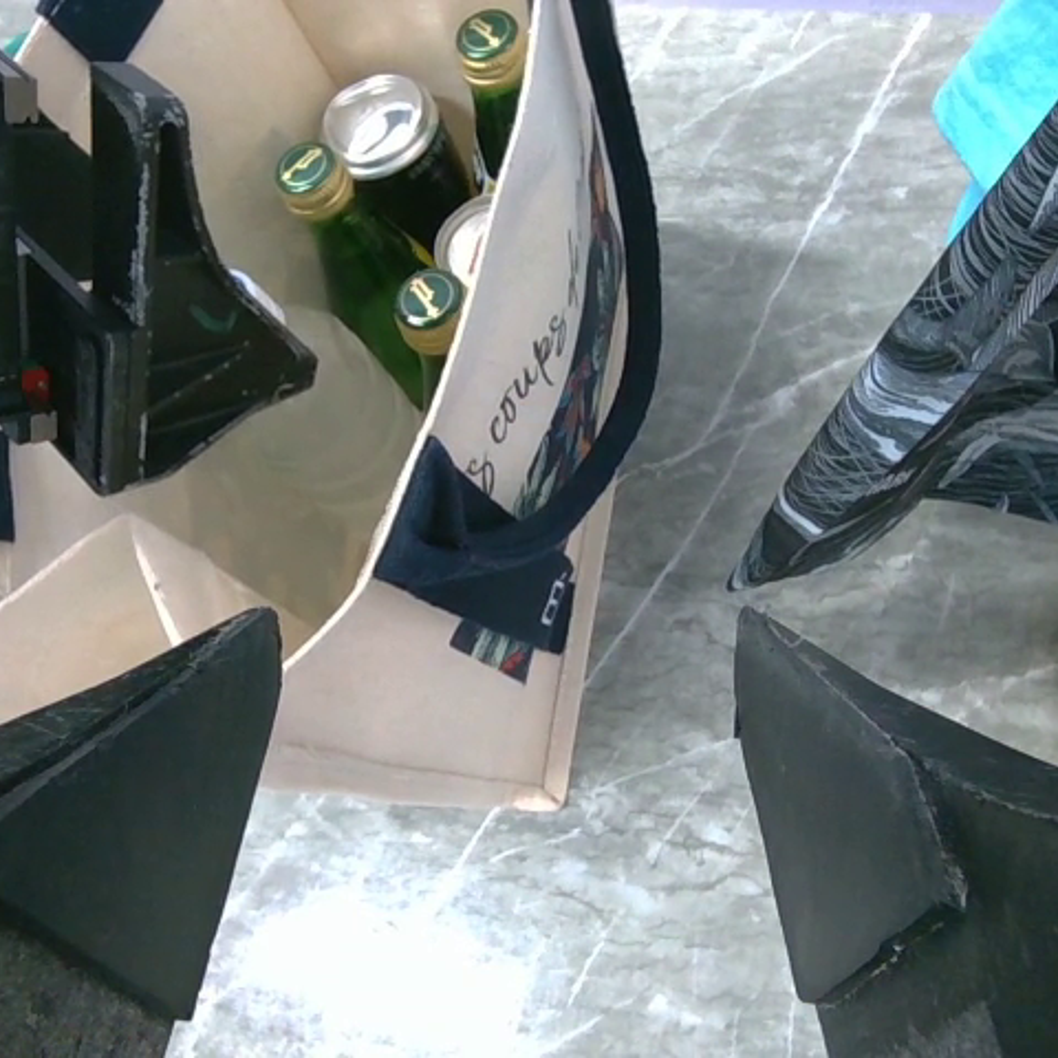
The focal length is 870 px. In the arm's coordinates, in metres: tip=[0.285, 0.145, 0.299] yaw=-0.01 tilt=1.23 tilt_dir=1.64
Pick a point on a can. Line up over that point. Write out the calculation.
Can: pixel (386, 131)
Going straight down, the gripper lands at: (661, 764)
Error right in the image ~ -0.094 m
Error up in the image ~ 0.261 m
Image right, in the arm's axes = (cos(yaw), sin(yaw)) = (cos(-0.01), sin(-0.01)) = (1.000, -0.010)
Image up, in the arm's axes = (-sin(yaw), cos(yaw)) = (0.010, 1.000)
Move = error right * image right + error up * image up = -0.094 * (1.000, -0.010) + 0.261 * (0.010, 1.000) = (-0.091, 0.262) m
New position = tip + move = (0.285, 0.145) + (-0.091, 0.262) = (0.194, 0.407) m
Distance to move = sqrt((-0.091)**2 + 0.262**2) = 0.277 m
Lined up already (within 0.02 m)? 0.277 >= 0.02, so no
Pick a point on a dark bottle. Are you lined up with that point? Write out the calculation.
Dark bottle: pixel (366, 254)
Going straight down, the gripper lands at: (661, 764)
Error right in the image ~ -0.102 m
Error up in the image ~ 0.202 m
Image right, in the arm's axes = (cos(yaw), sin(yaw)) = (cos(-0.01), sin(-0.01)) = (1.000, -0.010)
Image up, in the arm's axes = (-sin(yaw), cos(yaw)) = (0.010, 1.000)
Move = error right * image right + error up * image up = -0.102 * (1.000, -0.010) + 0.202 * (0.010, 1.000) = (-0.100, 0.203) m
New position = tip + move = (0.285, 0.145) + (-0.100, 0.203) = (0.185, 0.348) m
Distance to move = sqrt((-0.100)**2 + 0.203**2) = 0.226 m
Lined up (within 0.02 m)? 0.226 >= 0.02, so no
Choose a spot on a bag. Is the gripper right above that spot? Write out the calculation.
Bag: pixel (435, 605)
Going straight down, the gripper lands at: (661, 764)
Error right in the image ~ -0.051 m
Error up in the image ~ 0.034 m
Image right, in the arm's axes = (cos(yaw), sin(yaw)) = (cos(-0.01), sin(-0.01)) = (1.000, -0.010)
Image up, in the arm's axes = (-sin(yaw), cos(yaw)) = (0.010, 1.000)
Move = error right * image right + error up * image up = -0.051 * (1.000, -0.010) + 0.034 * (0.010, 1.000) = (-0.051, 0.035) m
New position = tip + move = (0.285, 0.145) + (-0.051, 0.035) = (0.234, 0.180) m
Distance to move = sqrt((-0.051)**2 + 0.035**2) = 0.062 m
Lined up (within 0.02 m)? 0.062 >= 0.02, so no
